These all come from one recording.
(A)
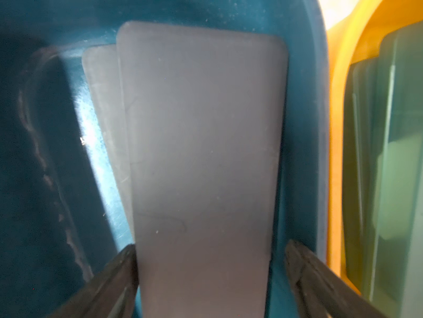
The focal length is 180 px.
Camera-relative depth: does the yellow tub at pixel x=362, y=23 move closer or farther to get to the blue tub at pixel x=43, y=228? farther
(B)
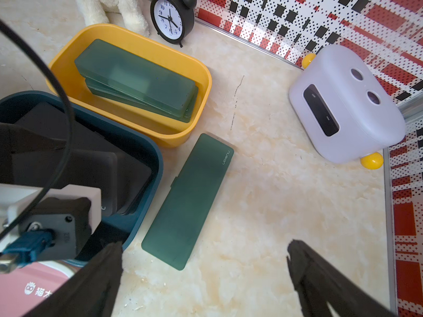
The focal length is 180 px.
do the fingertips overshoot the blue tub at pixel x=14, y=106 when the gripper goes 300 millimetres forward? yep
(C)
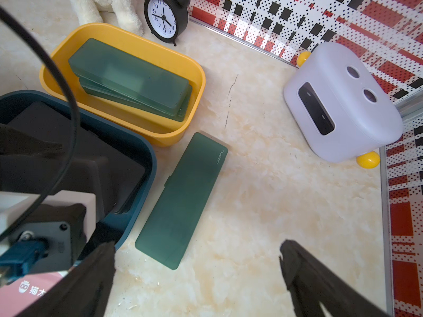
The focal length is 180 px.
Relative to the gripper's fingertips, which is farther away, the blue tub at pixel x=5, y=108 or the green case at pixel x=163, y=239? the blue tub
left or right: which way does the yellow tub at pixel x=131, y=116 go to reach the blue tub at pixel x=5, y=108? left
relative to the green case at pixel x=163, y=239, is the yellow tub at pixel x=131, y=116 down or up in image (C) up
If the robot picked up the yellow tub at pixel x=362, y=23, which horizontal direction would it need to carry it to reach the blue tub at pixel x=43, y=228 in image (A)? left
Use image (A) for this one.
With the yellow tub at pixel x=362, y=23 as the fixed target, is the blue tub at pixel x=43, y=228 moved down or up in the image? up
